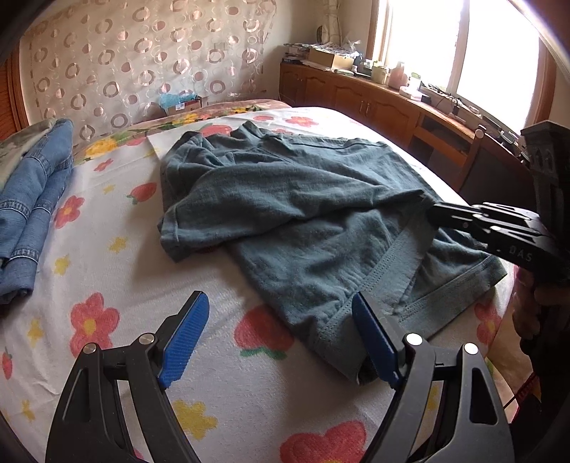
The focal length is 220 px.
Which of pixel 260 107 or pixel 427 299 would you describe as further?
pixel 260 107

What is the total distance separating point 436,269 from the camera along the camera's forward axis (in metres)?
0.149

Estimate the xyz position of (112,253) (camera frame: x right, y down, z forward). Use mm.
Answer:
(-136, 10, 142)

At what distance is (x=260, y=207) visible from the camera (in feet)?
0.526

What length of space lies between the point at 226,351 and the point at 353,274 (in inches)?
3.66

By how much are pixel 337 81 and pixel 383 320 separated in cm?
170.5

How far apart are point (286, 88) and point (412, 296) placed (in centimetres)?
218.0

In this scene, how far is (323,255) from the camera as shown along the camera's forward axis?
0.484ft

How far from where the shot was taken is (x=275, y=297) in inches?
5.01

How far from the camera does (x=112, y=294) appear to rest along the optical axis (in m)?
0.120

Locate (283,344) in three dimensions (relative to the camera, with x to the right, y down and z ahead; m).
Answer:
(0.002, 0.057, 0.113)

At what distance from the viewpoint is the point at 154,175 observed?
0.212 metres

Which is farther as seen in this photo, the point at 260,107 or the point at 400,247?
the point at 260,107

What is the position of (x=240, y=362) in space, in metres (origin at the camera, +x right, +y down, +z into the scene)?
(-0.021, 0.064, 0.104)

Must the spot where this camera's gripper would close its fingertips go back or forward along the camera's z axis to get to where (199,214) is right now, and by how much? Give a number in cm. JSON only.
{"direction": "forward", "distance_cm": 2.6}

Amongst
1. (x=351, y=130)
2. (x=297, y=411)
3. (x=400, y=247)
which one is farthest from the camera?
(x=351, y=130)

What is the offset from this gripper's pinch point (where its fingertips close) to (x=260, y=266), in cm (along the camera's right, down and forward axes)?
(-1.2, -1.9, 1.0)

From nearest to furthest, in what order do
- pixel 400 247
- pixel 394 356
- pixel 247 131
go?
pixel 394 356
pixel 400 247
pixel 247 131

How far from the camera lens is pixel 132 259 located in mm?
140

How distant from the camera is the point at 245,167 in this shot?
0.171m

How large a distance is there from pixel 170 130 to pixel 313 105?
5.425 feet

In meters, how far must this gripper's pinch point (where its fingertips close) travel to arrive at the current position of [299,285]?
0.015

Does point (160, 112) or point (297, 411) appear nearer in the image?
point (297, 411)

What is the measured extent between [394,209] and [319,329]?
0.438ft

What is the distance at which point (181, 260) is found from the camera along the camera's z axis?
0.144m

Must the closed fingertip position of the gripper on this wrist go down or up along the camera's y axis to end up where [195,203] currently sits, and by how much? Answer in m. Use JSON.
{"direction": "up", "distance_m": 0.064}

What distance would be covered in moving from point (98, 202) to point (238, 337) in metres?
0.215
